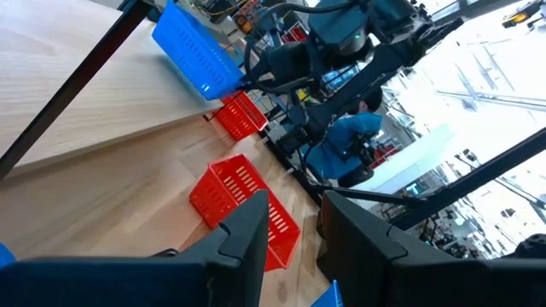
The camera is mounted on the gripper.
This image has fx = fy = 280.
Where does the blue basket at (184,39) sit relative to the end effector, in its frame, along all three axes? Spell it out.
fifteen centimetres to the left / eight centimetres up / thirty-five centimetres forward
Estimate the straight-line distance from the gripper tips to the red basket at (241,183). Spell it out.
thirty-three centimetres
